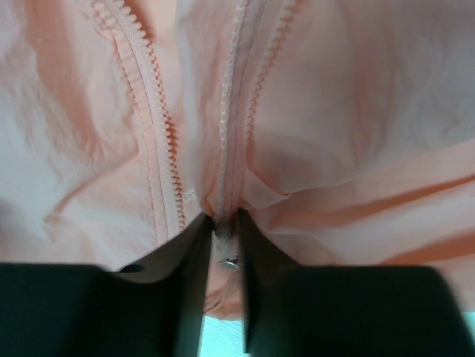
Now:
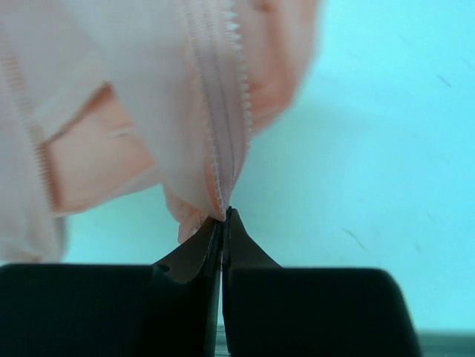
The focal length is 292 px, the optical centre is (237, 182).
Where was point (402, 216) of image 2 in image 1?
out of view
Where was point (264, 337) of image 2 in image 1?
on the gripper
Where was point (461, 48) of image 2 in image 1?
out of view
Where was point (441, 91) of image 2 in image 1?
out of view
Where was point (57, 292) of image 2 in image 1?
on the gripper
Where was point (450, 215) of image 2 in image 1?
out of view
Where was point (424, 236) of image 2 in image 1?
out of view
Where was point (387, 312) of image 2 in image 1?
on the gripper
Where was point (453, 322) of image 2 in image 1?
out of view
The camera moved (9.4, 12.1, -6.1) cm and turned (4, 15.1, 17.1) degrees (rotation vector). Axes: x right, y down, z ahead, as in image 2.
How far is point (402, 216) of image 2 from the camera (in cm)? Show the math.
Match in image 1: out of view, so can't triangulate
Depth by eye ≈ 30.2 cm
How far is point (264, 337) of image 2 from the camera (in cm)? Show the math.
Match in image 1: it moves with the camera, so can't triangulate
Depth by eye ≈ 2.9 cm
